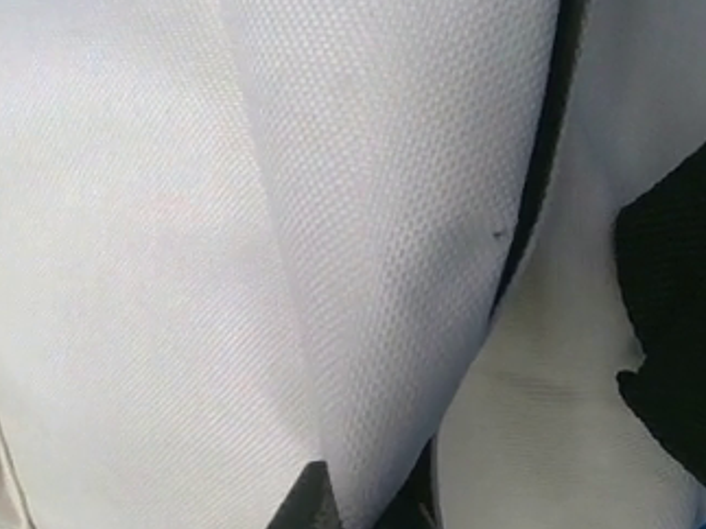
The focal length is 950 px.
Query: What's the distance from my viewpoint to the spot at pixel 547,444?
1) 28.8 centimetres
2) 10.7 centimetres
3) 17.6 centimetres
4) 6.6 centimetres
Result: 3) 17.6 centimetres
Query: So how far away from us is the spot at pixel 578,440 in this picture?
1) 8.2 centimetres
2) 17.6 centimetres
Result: 2) 17.6 centimetres
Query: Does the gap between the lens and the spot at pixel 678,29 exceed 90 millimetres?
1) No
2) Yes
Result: 2) Yes
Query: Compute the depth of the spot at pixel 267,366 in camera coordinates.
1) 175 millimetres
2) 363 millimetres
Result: 1) 175 millimetres
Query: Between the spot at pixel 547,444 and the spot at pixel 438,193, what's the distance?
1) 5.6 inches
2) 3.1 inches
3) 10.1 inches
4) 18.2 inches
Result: 2) 3.1 inches
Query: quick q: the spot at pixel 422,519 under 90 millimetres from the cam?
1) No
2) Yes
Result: 1) No
